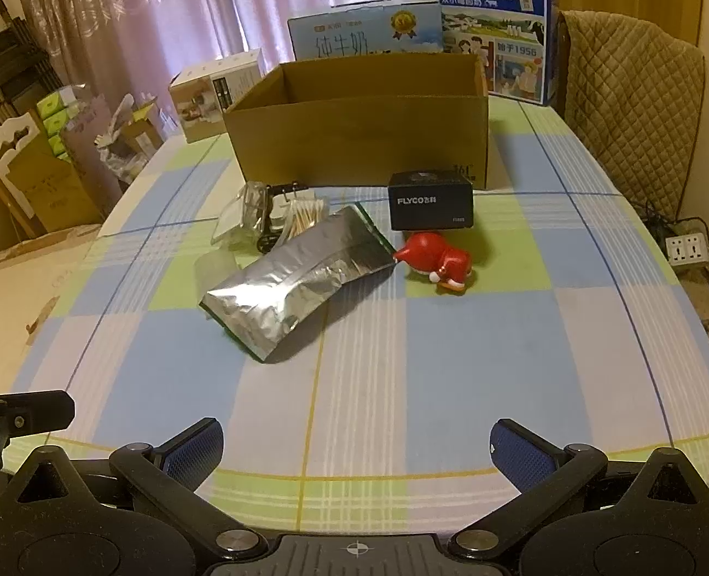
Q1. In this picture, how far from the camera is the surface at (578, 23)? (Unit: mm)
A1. 599mm

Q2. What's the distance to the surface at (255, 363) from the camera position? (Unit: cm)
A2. 35cm

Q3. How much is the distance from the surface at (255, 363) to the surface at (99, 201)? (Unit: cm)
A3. 120cm

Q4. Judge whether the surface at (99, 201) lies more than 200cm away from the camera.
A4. No

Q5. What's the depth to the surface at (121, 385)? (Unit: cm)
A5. 35cm

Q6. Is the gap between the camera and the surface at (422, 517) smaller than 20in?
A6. Yes

